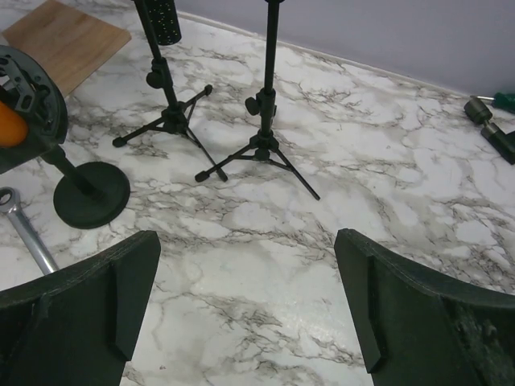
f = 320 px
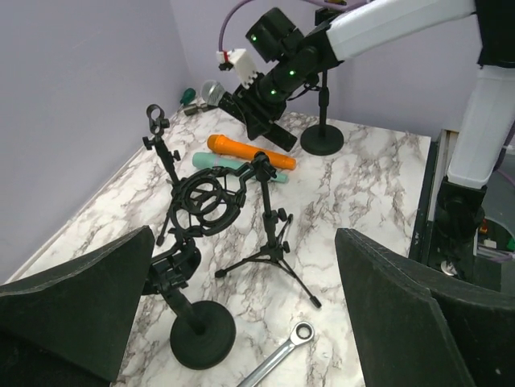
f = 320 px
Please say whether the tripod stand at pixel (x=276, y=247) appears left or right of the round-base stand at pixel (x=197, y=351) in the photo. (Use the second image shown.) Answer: right
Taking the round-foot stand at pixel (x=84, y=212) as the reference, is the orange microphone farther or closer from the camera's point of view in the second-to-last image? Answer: closer
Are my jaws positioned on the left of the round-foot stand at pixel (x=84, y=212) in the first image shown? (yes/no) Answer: No.
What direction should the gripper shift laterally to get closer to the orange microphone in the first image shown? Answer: left
